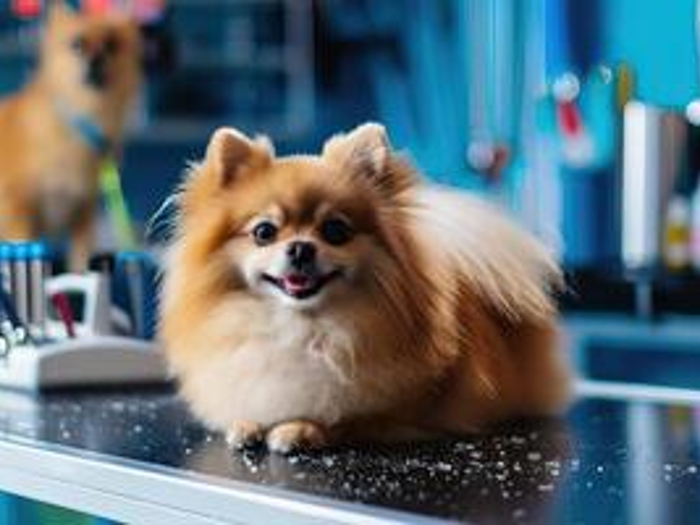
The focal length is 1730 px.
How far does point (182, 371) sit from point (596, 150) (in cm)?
187

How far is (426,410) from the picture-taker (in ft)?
4.07

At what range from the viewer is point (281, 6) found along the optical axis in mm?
3834

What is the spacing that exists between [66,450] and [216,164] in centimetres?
23

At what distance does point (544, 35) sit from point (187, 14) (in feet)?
2.77

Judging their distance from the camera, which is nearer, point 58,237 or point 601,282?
point 601,282

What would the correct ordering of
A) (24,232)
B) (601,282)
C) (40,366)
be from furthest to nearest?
(24,232)
(601,282)
(40,366)

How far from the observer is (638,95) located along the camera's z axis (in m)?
3.15

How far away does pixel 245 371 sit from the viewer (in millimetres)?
1218

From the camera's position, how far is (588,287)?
270cm

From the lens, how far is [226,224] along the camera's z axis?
1228mm

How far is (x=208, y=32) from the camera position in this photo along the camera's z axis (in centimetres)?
382

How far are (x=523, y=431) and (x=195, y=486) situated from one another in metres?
0.36

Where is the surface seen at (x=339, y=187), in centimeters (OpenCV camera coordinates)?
(-1, -5, 122)

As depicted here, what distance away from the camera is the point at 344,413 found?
1202 millimetres

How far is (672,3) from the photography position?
3119mm

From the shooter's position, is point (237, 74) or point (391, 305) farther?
point (237, 74)

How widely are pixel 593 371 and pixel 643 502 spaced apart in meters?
2.02

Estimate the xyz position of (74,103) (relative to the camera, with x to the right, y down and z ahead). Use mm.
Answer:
(-544, -313, 3417)

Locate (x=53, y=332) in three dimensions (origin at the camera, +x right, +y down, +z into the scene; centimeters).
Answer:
(-32, 7, 186)

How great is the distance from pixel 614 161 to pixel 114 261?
1.28m

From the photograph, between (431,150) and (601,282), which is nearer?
(601,282)

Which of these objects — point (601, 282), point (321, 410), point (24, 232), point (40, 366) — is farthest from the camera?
point (24, 232)
